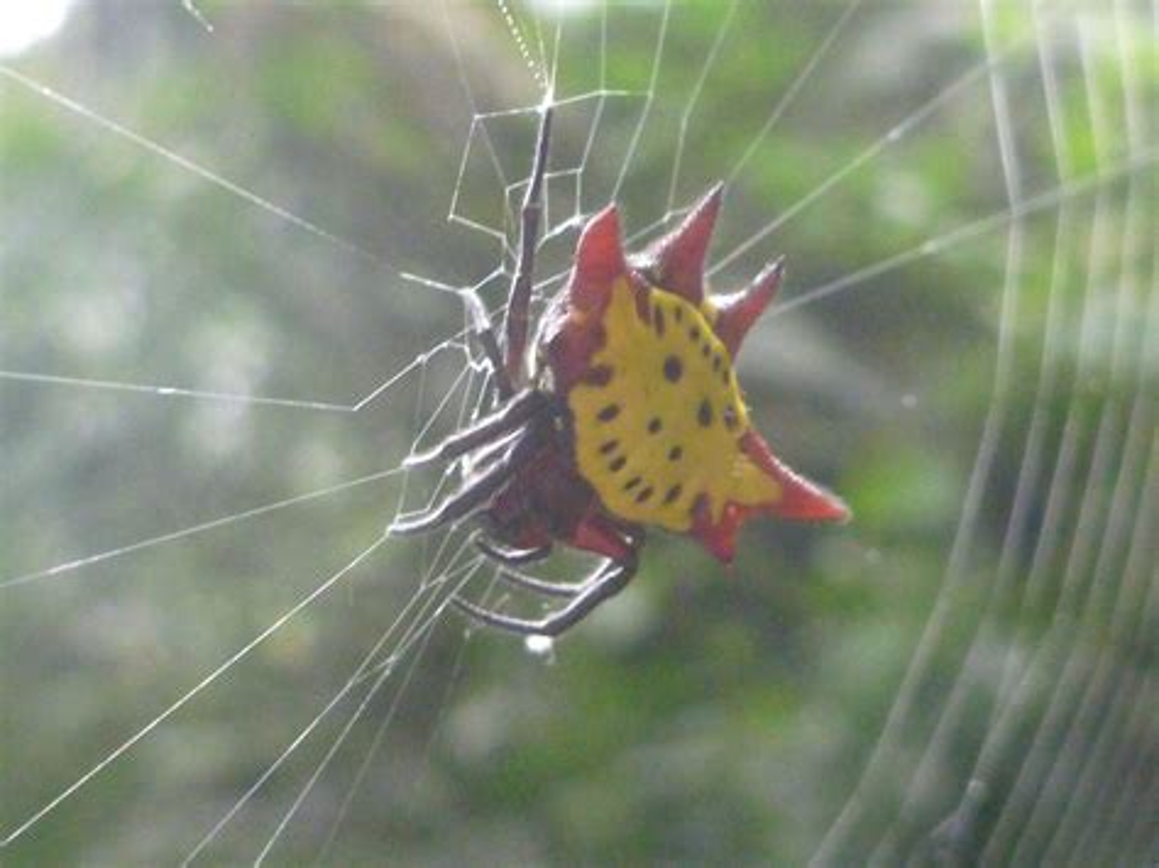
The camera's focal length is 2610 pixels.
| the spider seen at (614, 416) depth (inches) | 3 |
